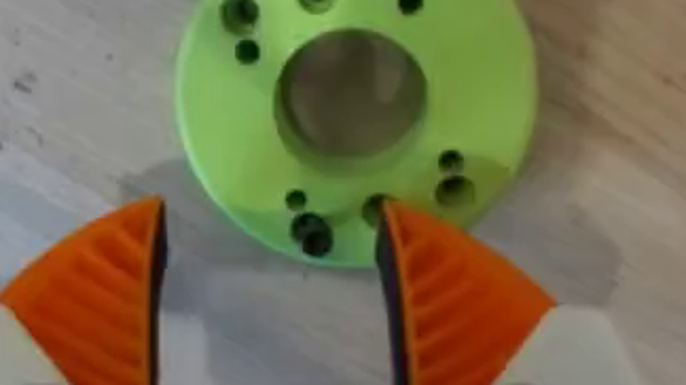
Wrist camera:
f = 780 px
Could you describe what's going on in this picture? A bright green ring-shaped part with a big central opening and several smaller holes lies on a pale, wood-grained surface. Two ribbed orange gripper fingers with dark inner edges reach in from the bottom, and the right one overlaps the edge of the part. The image is a little blurry.
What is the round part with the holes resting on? A pale, wood-grained surface
Determine the distance from the spot at pixel (x=62, y=305) to the green disc at (x=356, y=79). Use a full sentence. From the spot at pixel (x=62, y=305) to the green disc at (x=356, y=79) it is 0.096 meters.
the spot at pixel (x=151, y=125) or the spot at pixel (x=62, y=305) nearer to camera
Use a full sentence. Comparing the spot at pixel (x=151, y=125) with the spot at pixel (x=62, y=305), the nearer to the camera is the spot at pixel (x=62, y=305).
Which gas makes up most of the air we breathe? Nitrogen
How do the spot at pixel (x=3, y=314) and the spot at pixel (x=627, y=314) compare, which is closer to the camera? Use a full sentence. The spot at pixel (x=3, y=314) and the spot at pixel (x=627, y=314) differ in depth, and the closer of them is the spot at pixel (x=3, y=314).
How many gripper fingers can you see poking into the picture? There are two gripper fingers in view.
Tell me the distance between the spot at pixel (x=627, y=314) and the spot at pixel (x=3, y=314). Use a full sentence. The direct distance between the spot at pixel (x=627, y=314) and the spot at pixel (x=3, y=314) works out to 0.171 meters.
